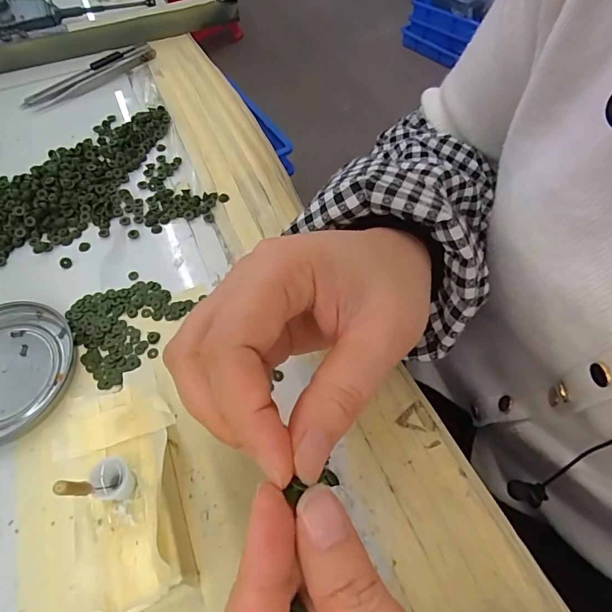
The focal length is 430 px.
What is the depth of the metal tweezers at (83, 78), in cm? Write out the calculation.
Opposite edges: (21, 108), (152, 47)
Physical size across the view ≈ 13.3 cm
Apparent size = sqrt((152 - 21)^2 + (108 - 47)^2) = 145 px
Distance from the camera = focal length * physical size / apparent size = 430 * 13.3 / 145 = 39.4 cm
